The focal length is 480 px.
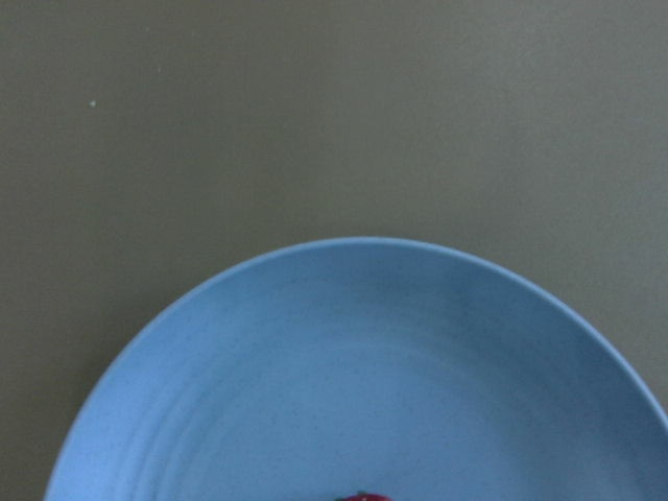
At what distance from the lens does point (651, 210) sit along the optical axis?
20.0 cm

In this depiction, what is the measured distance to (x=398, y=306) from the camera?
0.189m

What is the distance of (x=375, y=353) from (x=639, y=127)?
15.0cm

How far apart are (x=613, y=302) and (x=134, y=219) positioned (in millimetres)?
206

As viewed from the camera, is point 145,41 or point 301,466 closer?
point 301,466

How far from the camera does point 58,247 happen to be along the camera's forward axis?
216 millimetres

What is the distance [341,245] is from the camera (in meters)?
0.178

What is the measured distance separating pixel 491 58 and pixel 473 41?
0.47 inches

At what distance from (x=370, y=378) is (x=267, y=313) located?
48mm

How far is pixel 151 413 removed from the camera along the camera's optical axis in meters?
0.180

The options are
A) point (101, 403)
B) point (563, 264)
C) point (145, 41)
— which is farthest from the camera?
point (145, 41)

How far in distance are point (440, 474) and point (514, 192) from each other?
11.8cm

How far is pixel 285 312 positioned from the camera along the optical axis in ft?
0.621

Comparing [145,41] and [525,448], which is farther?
[145,41]

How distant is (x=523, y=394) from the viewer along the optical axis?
0.181 m

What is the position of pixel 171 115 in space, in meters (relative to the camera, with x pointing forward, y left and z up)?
(0.226, 0.076, 0.062)

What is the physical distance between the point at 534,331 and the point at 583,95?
0.365 feet

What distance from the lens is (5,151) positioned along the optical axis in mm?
228

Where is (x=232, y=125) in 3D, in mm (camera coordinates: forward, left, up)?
(222, 47, 57)

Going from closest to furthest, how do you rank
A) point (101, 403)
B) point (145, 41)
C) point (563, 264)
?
1. point (101, 403)
2. point (563, 264)
3. point (145, 41)

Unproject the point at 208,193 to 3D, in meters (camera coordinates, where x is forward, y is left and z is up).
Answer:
(0.216, 0.057, 0.025)

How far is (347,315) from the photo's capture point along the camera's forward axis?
192 mm

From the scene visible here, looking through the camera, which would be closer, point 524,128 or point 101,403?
point 101,403
